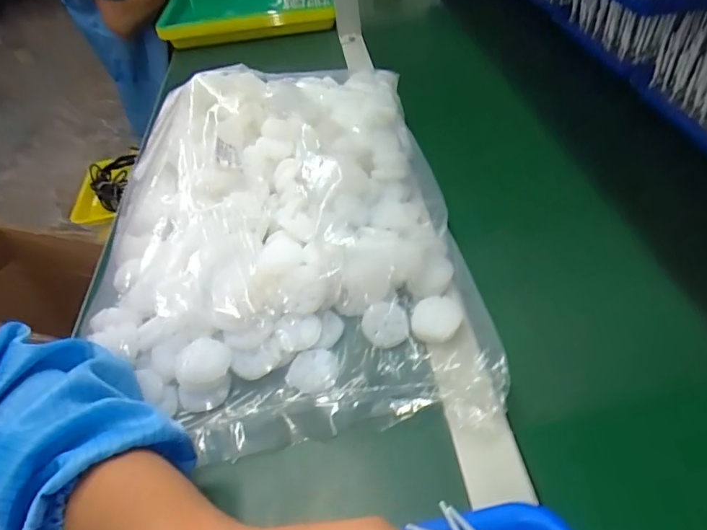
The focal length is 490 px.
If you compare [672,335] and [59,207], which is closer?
[672,335]

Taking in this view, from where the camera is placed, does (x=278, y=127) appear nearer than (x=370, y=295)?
No

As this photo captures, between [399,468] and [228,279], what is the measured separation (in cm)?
18.9

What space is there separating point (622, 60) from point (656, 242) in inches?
11.71

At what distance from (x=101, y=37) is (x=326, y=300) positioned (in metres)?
0.852

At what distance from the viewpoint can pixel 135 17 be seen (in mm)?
892

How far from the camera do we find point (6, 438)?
25.8cm

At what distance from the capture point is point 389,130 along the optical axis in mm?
528

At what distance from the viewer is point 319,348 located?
0.387 meters

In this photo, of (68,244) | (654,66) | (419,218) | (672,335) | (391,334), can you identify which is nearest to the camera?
(391,334)

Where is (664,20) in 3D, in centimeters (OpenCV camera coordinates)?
(40.6, -31.8, 62.5)

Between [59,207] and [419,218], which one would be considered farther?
[59,207]

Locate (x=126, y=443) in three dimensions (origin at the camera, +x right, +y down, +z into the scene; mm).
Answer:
(-122, 96, 269)

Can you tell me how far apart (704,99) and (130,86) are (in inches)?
39.18

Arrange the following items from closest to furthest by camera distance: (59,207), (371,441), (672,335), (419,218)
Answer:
(371,441), (419,218), (672,335), (59,207)

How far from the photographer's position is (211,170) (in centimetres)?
47.1

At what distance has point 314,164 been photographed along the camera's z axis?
1.465ft

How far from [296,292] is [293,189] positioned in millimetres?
130

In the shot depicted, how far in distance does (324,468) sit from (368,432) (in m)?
0.039

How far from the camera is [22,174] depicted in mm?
1655

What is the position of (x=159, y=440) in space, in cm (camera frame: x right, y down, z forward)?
(-10.9, 9.9, 28.0)

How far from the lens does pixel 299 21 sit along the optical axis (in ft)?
2.651

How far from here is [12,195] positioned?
1.615 m
